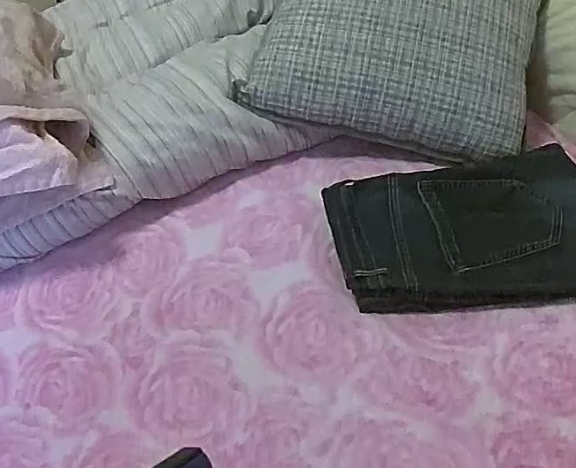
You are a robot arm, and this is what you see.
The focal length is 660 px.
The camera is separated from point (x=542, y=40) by 883 mm.
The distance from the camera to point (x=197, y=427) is 628 mm.
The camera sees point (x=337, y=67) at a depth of 857 mm.
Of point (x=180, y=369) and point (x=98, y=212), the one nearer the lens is point (x=180, y=369).
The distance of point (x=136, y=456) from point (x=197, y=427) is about 69 mm.
